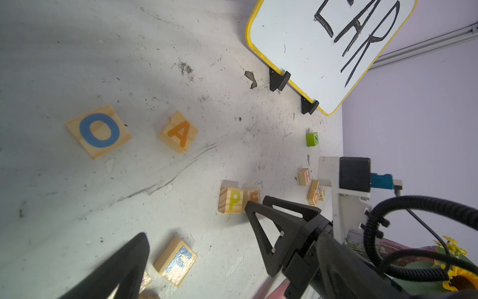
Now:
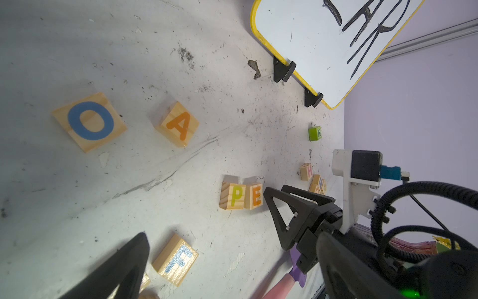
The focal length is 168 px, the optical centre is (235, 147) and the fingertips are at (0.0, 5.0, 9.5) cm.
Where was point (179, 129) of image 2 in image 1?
[179, 137]
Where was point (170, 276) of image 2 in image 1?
[170, 277]
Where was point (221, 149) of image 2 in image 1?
[219, 155]
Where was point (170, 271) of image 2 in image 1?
[170, 272]
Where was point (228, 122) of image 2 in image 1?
[226, 130]
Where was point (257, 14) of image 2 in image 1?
[252, 29]
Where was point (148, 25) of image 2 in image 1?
[151, 43]
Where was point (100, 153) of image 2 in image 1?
[106, 160]
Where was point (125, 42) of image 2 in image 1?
[130, 59]
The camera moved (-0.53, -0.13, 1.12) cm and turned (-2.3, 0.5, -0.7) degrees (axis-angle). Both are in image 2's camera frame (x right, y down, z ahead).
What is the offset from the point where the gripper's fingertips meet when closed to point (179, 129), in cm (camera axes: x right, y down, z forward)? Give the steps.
Match in image 1: (179, 137)
Lens distortion: small
With the camera's turn undone = (179, 137) rotated by (2.3, -0.5, 0.7) degrees = (177, 129)
Parallax in x = 177 - 179 = -2 px, too small to triangulate
Estimated depth: about 15.9 cm
Right of the camera = (x - centre x) * depth / focal length = (179 - 235) * 15.9 / 168 = -5.3 cm
Down from the camera = (y - centre y) * depth / focal length = (129 - 147) * 15.9 / 168 = -1.7 cm
Offset = (right, down, depth) - fingertips = (-5.3, -1.7, 15.9) - (0.0, 5.0, 9.5) = (-5.3, -6.7, 6.4) cm
Between the fingers? no
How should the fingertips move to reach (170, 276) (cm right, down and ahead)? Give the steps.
Match in image 1: (170, 277)
Lens distortion: small
With the camera's turn undone = (170, 277) rotated by (2.3, -0.5, 0.7) degrees = (169, 266)
Parallax in y = 266 - 276 = -10 px
Pixels from centre = 266 - 147 = 119 px
Depth = (focal length * move down - pixels from centre * move ahead) / parallax = (168 * (-0.13) - 119 * 1.12) / (-10) = (-21.84 - 133.28) / (-10) = -155.12 / (-10) = 15.5 cm
Right of the camera: about -6.0 cm
Down from the camera: about 11.2 cm
Offset = (right, down, depth) - fingertips = (-6.0, 11.2, 15.5) - (0.0, 5.0, 9.5) = (-6.0, 6.2, 6.0) cm
Between the fingers? no
